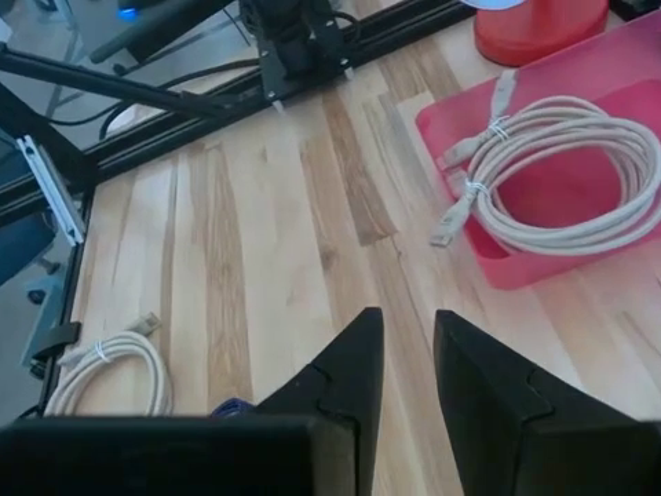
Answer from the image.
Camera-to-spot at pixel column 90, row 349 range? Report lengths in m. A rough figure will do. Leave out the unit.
0.51
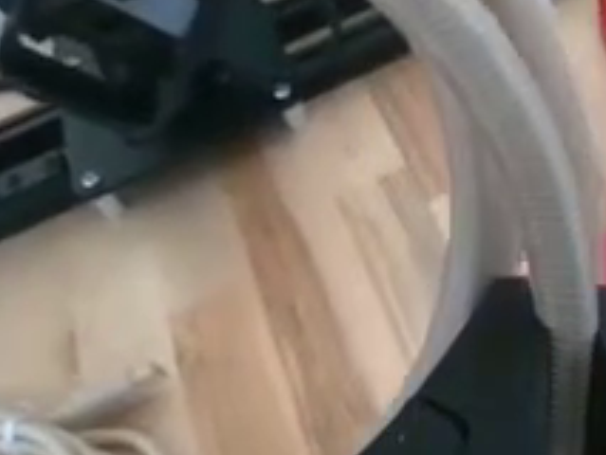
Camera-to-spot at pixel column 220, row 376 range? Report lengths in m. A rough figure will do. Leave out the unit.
0.42
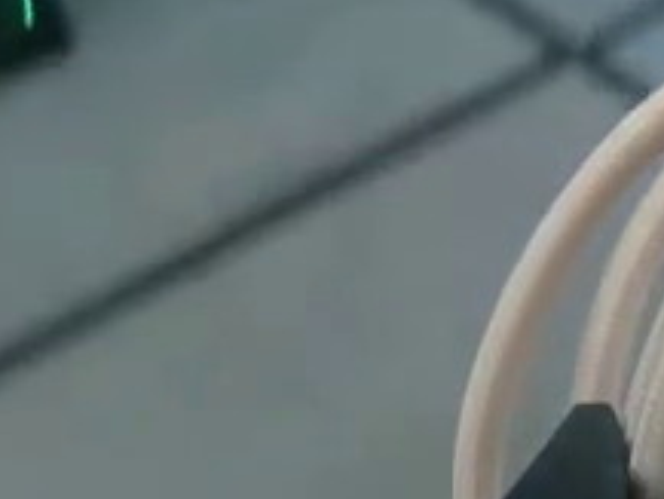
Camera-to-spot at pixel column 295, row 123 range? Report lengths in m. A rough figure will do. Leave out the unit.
2.32
